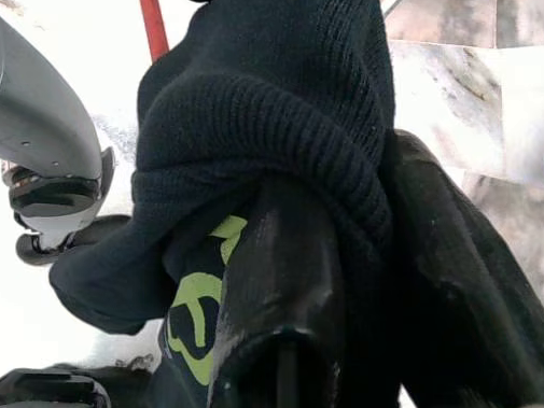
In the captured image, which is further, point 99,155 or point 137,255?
point 99,155

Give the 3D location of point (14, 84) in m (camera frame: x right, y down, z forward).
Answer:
(-0.166, -0.078, 0.288)

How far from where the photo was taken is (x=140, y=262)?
0.434ft

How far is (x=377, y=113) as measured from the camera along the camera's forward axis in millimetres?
75

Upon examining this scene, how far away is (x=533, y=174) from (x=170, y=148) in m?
1.034

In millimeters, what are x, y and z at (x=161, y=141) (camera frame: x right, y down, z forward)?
(-22, -12, 87)

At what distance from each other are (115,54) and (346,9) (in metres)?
0.910

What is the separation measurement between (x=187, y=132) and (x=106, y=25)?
3.115ft

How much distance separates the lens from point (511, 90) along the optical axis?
983 millimetres

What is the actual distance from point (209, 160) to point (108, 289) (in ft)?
0.319

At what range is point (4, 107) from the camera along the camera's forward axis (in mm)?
289

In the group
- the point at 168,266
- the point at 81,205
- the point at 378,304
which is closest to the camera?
the point at 378,304

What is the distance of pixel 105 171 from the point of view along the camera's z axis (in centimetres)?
45.5

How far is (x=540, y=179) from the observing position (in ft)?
3.035

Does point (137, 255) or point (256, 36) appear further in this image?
point (137, 255)

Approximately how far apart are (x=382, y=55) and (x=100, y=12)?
971mm

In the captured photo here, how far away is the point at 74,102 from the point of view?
357mm

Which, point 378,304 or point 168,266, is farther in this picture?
point 168,266

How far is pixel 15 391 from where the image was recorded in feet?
1.413

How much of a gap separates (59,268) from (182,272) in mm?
99

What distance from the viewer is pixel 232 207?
87mm

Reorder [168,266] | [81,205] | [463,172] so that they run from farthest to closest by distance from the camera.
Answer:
[463,172] → [81,205] → [168,266]

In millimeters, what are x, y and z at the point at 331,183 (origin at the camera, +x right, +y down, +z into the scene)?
(8, -3, 62)
